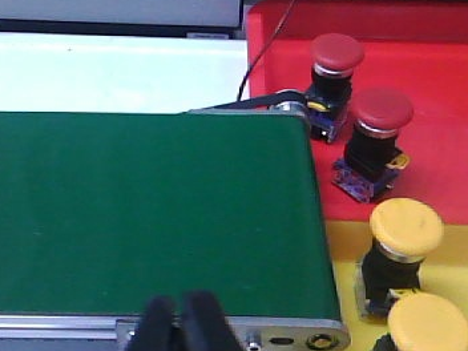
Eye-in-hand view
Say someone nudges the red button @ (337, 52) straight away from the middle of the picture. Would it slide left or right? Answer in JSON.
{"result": "right"}
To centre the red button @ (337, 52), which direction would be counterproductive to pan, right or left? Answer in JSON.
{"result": "left"}
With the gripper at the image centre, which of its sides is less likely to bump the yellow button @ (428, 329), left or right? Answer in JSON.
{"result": "left"}
